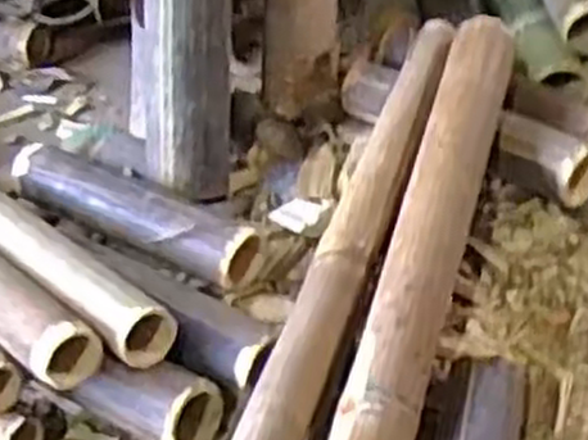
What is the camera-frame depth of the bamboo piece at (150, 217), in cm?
90.9
